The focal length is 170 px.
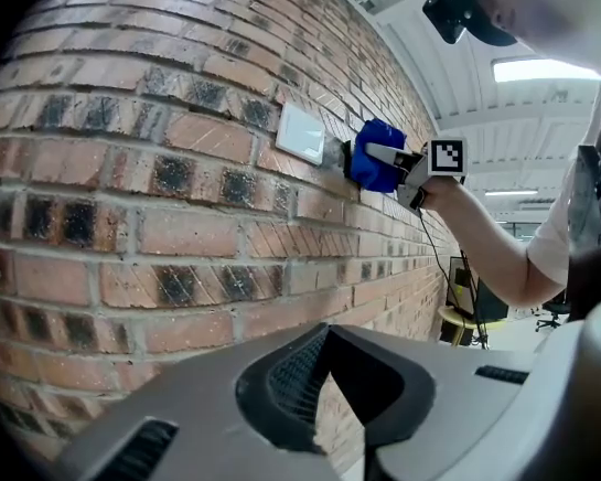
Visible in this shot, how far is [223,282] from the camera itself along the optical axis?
200 mm

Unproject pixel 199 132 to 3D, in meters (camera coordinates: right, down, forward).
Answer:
(-0.129, -0.132, 0.174)

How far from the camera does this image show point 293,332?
94 mm

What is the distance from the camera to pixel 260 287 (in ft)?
0.756

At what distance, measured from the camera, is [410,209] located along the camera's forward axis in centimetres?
27.6

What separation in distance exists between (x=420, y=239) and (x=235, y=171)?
82.0 cm

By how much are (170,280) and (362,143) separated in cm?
37.9

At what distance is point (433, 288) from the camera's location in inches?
39.25

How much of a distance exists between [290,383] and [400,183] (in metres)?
0.357

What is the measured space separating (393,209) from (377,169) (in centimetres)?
24.3

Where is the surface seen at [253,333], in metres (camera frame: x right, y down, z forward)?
(-0.072, 0.135, 0.223)

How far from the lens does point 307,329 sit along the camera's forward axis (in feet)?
0.316

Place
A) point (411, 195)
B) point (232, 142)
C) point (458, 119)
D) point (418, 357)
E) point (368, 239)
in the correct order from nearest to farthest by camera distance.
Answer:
point (418, 357)
point (232, 142)
point (411, 195)
point (368, 239)
point (458, 119)

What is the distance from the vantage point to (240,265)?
0.702 ft

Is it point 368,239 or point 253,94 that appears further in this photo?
point 368,239

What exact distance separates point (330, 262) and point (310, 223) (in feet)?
0.284

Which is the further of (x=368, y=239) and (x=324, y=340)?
(x=368, y=239)

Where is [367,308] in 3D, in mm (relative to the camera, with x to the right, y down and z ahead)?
(178, 184, 404)

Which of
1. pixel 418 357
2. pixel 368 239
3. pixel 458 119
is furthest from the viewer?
pixel 458 119

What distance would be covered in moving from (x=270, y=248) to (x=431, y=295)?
4.241 feet

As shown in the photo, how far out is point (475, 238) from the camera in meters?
0.200

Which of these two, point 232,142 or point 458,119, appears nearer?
point 232,142

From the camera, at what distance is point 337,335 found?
0.289ft
